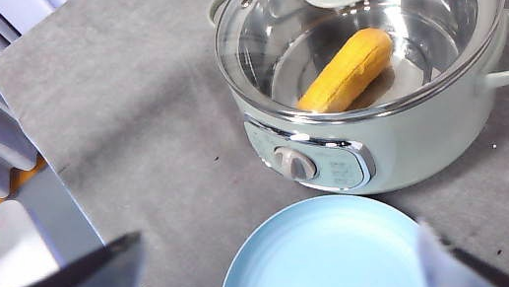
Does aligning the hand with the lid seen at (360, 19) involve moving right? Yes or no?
yes
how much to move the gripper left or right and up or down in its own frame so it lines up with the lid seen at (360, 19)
right: 8.3 cm; up: 3.6 cm
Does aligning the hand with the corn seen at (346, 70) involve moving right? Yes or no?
yes
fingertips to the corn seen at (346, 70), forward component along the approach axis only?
29.1 cm
